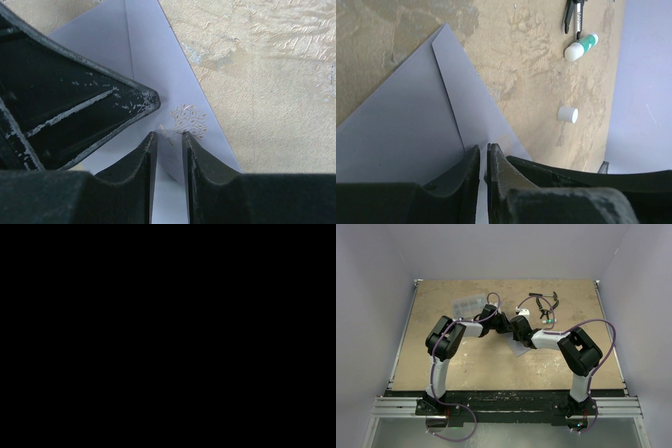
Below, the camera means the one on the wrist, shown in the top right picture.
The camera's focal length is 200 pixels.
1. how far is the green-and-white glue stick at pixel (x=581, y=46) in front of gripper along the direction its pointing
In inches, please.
5.5 inches ahead.
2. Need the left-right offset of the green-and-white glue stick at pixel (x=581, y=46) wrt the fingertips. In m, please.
0.110 meters to the right, more or less.
